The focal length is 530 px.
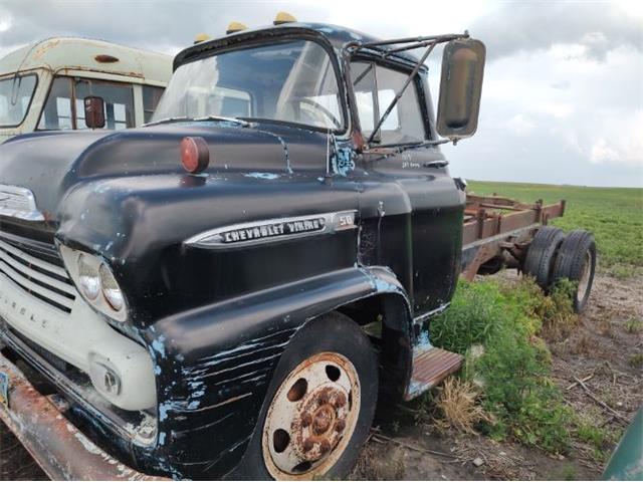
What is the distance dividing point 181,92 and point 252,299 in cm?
196

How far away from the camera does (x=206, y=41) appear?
11.2ft

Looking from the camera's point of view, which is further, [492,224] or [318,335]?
[492,224]

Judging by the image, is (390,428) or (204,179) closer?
(204,179)

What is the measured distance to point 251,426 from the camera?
206 centimetres

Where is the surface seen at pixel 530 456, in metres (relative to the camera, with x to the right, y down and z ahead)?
(1.21, 1.25, 3.08)

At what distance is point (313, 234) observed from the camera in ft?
7.55

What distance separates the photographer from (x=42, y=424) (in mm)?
2059

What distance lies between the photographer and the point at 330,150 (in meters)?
2.67

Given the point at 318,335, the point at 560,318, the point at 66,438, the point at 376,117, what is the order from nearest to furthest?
the point at 66,438 < the point at 318,335 < the point at 376,117 < the point at 560,318

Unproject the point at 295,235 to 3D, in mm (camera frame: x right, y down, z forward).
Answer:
(-107, -23, 2221)

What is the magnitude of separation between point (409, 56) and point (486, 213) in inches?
106

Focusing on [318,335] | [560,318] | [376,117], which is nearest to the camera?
[318,335]

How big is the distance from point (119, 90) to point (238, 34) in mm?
5389

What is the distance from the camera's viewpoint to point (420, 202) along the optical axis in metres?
3.11

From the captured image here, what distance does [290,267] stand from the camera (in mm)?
2201

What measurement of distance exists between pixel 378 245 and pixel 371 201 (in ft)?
0.75

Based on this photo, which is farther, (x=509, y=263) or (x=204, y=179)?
(x=509, y=263)

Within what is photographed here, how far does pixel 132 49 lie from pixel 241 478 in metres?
7.70

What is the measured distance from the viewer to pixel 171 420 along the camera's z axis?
1.84 m

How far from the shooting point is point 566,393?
13.2ft

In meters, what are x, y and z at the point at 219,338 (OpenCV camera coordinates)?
(-0.36, 0.34, 1.87)

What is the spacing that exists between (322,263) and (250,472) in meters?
0.92
